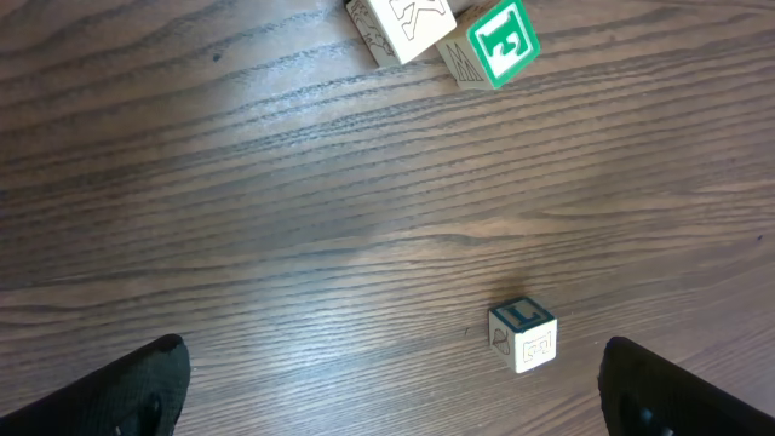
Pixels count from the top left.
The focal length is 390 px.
Could you tell me the width of the pale wooden letter cube at (523, 326), in inches? Answer: 1.8 inches.
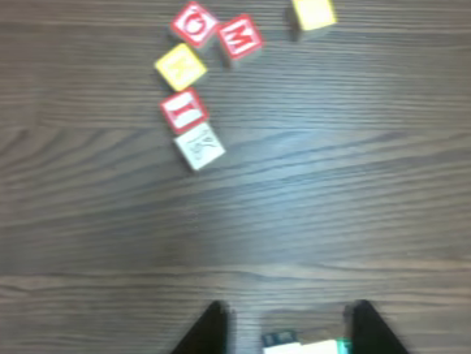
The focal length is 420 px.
Could you tell me the width of the red-and-white block at (182, 107), in inches? Answer: 1.2 inches.
